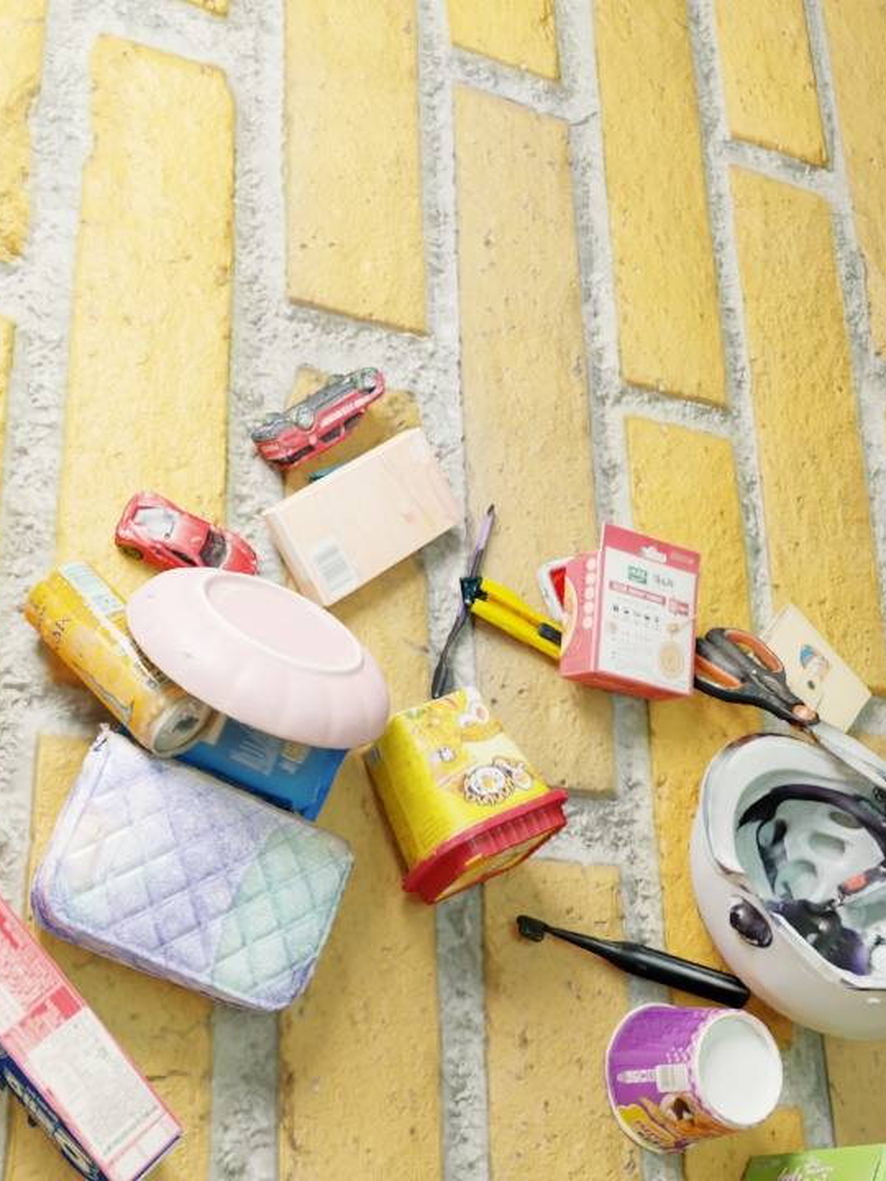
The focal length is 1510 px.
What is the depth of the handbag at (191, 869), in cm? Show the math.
Edge pixels: (57, 820), (327, 938)
Real size across the view ≈ 19.5 cm
Apparent size = √((327 − 57)² + (938 − 820)²) = 295 px
Distance = focal length × real size ÷ apparent size = 1510 × 19.5 ÷ 295 = 99.8 cm
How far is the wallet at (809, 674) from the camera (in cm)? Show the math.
Edge pixels: (771, 622), (855, 719)
Real size across the view ≈ 11.7 cm
Apparent size = √((855 − 771)² + (719 − 622)²) = 128 px
Distance = focal length × real size ÷ apparent size = 1510 × 11.7 ÷ 128 = 138.0 cm
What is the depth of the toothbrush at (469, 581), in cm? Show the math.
Edge pixels: (487, 508), (439, 698)
Real size across the view ≈ 15.9 cm
Apparent size = √((487 − 439)² + (698 − 508)²) = 196 px
Distance = focal length × real size ÷ apparent size = 1510 × 15.9 ÷ 196 = 122.5 cm
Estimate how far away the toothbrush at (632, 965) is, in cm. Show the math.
Edge pixels: (514, 921), (750, 996)
Real size across the view ≈ 19.3 cm
Apparent size = √((750 − 514)² + (996 − 921)²) = 248 px
Distance = focal length × real size ÷ apparent size = 1510 × 19.3 ÷ 248 = 117.5 cm
